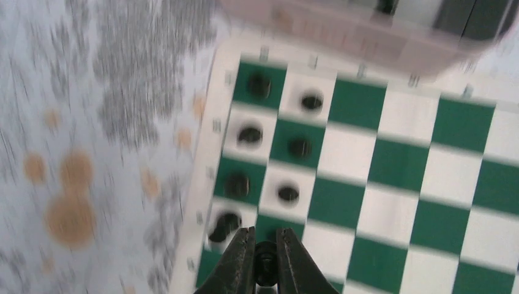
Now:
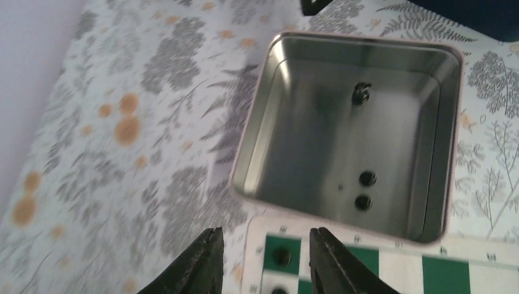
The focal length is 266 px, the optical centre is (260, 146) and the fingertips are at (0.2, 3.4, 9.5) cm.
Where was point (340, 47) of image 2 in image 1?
out of view
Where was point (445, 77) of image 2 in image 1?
out of view
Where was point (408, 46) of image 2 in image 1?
out of view
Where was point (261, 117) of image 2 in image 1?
out of view
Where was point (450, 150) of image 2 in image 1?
out of view
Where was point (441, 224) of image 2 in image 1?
[499, 25]
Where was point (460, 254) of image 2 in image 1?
[488, 95]
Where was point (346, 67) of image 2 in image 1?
out of view
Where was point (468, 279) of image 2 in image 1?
[489, 126]
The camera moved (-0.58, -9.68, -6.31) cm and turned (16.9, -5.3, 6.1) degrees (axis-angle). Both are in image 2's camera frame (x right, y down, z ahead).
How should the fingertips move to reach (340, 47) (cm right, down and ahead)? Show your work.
In image 1: out of view, so can't triangulate
Depth ~ 28.2 cm
Right of the camera = (x - centre x) * depth / focal length = (340 - 260) * 28.2 / 266 = 8.5 cm
Down from the camera = (y - centre y) * depth / focal length = (47 - 146) * 28.2 / 266 = -10.5 cm
Offset = (right, down, depth) - fingertips = (8.5, -10.5, 28.2) - (0.2, 3.4, 9.5) = (8.3, -13.9, 18.7) cm
Between the fingers? no
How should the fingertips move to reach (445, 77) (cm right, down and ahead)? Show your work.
In image 1: out of view, so can't triangulate
Depth ~ 26.1 cm
Right of the camera ~ 18.4 cm
Down from the camera ~ -6.8 cm
Offset = (right, down, depth) - fingertips = (18.4, -6.8, 26.1) - (0.2, 3.4, 9.5) = (18.2, -10.2, 16.6) cm
Between the fingers? no
